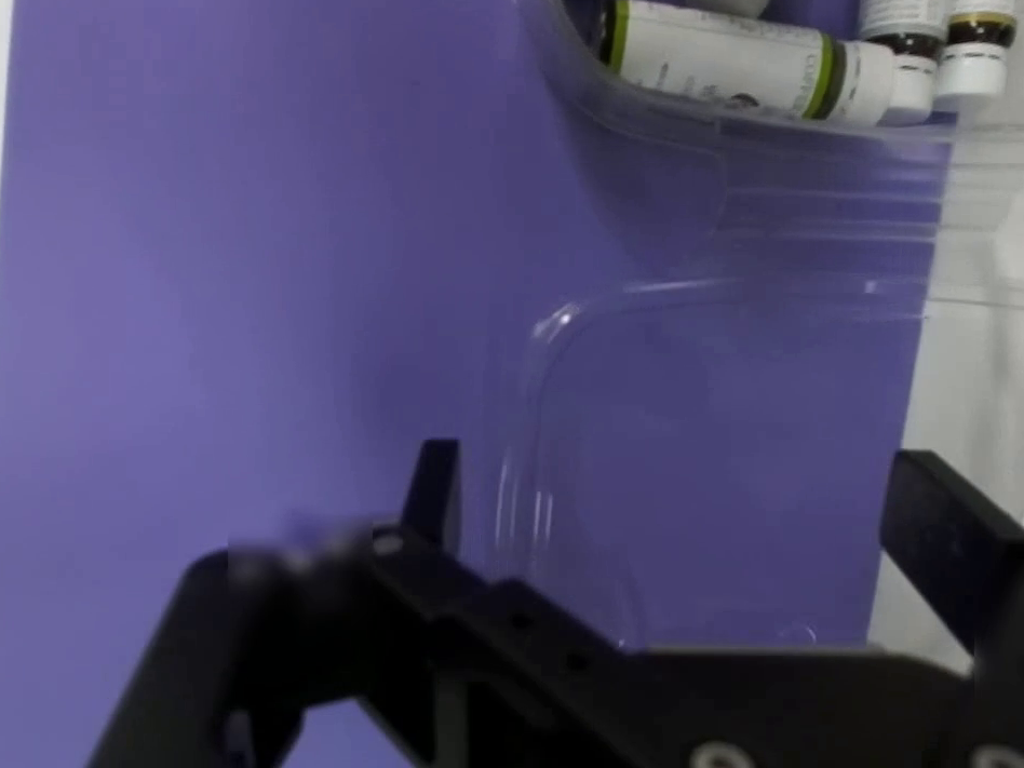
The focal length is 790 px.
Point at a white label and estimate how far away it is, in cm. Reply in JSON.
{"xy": [718, 58], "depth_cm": 19.5}
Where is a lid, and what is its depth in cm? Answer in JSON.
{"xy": [694, 483], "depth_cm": 24.0}
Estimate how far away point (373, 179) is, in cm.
20.6
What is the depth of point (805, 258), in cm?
24.3
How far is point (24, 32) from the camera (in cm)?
18.3
